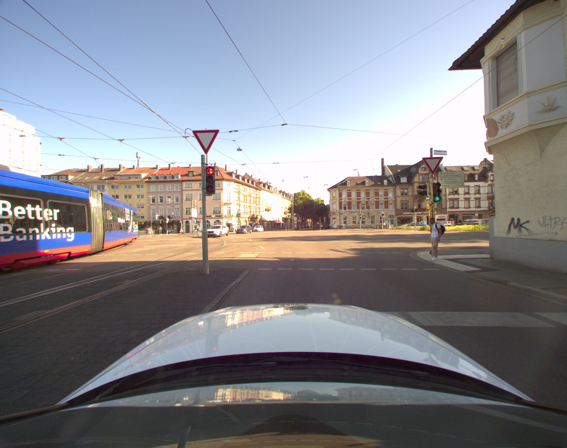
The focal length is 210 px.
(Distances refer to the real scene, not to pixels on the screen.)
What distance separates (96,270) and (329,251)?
948 centimetres

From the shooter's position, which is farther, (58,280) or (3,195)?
(3,195)

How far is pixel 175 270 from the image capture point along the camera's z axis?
6.88 m

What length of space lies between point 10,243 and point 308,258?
9.91 m

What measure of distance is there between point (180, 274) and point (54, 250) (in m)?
6.19

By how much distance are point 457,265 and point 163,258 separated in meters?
11.8

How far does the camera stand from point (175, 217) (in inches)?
2295

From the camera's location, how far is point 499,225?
7387mm

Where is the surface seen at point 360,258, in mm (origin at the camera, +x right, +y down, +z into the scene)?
(3132, 1499, 9096)

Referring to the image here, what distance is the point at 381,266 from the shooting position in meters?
7.46

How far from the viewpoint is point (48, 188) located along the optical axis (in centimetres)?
799

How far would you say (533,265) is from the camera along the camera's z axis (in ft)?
20.8

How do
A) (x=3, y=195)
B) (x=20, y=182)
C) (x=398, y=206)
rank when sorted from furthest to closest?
(x=398, y=206)
(x=20, y=182)
(x=3, y=195)

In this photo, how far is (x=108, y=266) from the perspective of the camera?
7.67 metres

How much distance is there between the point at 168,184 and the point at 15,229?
57.8m

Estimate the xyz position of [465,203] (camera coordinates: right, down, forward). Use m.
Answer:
(47.63, -5.16, 56.87)

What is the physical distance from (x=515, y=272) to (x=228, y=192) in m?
58.3

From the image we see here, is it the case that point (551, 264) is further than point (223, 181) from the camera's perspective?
No

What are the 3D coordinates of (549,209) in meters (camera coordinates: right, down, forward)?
(7.35, -0.38, 5.95)

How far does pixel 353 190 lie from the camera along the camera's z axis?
5748cm

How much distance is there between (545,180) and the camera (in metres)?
6.04

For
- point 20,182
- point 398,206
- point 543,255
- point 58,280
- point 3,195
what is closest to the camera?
point 58,280

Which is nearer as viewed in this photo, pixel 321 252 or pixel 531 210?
pixel 531 210
